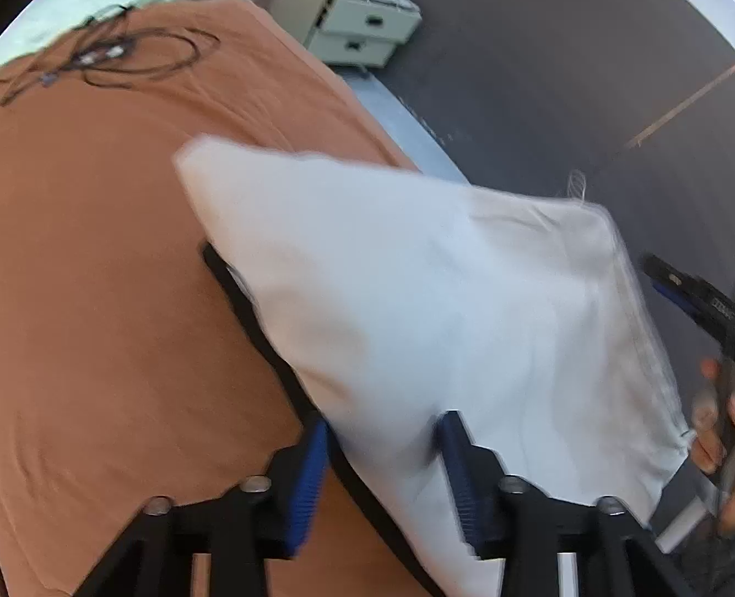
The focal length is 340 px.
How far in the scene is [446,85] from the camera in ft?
3.445

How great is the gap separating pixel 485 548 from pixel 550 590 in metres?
0.022

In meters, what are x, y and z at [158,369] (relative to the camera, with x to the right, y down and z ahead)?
(-0.125, 0.039, 0.171)

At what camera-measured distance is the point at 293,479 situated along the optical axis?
0.250 ft

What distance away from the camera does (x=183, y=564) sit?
0.174 ft

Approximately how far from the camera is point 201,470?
0.158 metres

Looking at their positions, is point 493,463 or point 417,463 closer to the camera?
point 493,463

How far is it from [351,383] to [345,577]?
149 mm

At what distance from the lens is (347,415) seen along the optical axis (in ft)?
0.369

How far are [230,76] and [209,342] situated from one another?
0.968 feet

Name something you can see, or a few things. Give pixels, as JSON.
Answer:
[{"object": "black folded garment", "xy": [285, 375]}, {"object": "cream hoodie", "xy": [434, 302]}, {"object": "orange-brown bed", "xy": [76, 280]}]

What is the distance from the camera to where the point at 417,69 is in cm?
109.0

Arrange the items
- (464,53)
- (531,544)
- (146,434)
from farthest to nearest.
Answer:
(464,53) > (146,434) > (531,544)

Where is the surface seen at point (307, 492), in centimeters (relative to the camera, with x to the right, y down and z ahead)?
(-1.7, 5.1, 7.9)

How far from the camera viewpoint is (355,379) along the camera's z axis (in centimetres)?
11.4

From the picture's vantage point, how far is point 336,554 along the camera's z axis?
0.162 m

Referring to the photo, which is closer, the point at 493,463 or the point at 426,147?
the point at 493,463

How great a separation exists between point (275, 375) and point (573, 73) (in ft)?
3.630
